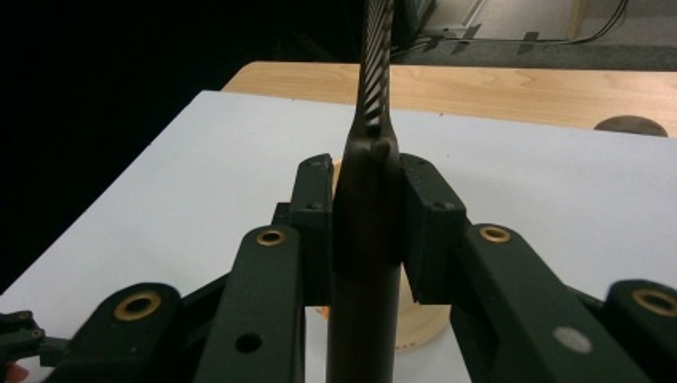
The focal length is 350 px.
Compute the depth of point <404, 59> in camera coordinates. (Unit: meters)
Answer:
The camera is 1.610 meters from point <404, 59>.
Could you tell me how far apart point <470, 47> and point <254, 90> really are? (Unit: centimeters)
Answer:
I'd say 128.2 centimeters.
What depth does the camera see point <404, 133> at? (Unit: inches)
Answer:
Approximately 13.8 inches.
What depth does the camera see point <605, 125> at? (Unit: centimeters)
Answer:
That's 30.4 centimeters.
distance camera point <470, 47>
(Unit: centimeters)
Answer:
It's roughly 150.5 centimeters from the lens.
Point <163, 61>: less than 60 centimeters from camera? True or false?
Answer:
false
